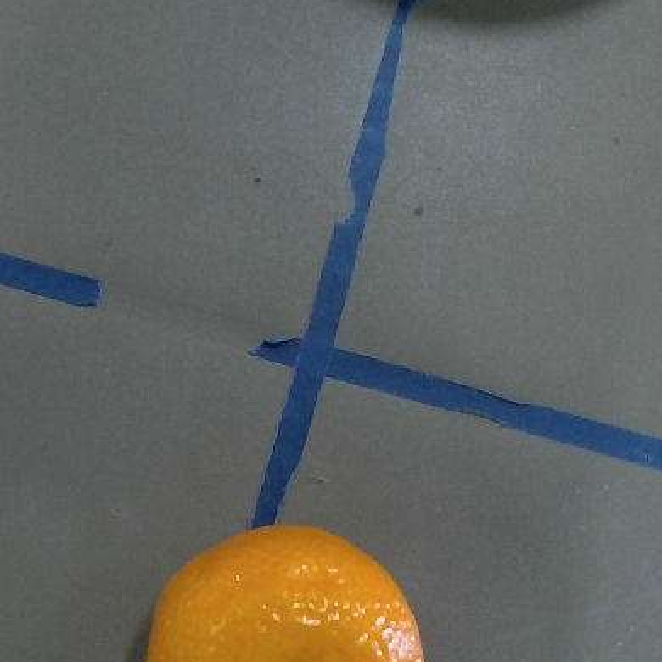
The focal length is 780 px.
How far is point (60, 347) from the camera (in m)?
0.249
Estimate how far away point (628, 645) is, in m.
0.245
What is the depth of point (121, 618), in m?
0.239
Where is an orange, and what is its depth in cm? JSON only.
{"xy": [286, 650], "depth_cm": 18.6}
